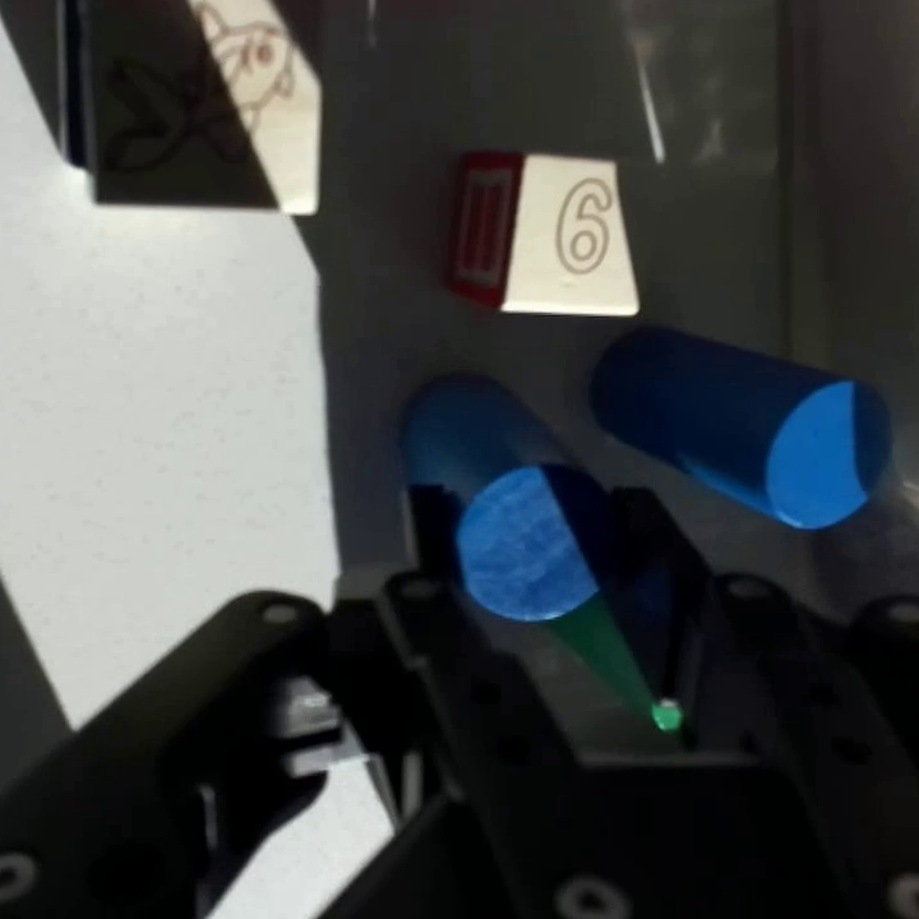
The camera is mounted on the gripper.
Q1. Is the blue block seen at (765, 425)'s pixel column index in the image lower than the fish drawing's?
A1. no

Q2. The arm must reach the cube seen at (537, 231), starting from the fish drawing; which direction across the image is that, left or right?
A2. right

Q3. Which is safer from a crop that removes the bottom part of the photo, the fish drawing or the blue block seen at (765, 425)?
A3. the fish drawing

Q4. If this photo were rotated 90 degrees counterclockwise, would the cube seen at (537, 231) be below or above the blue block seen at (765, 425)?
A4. below

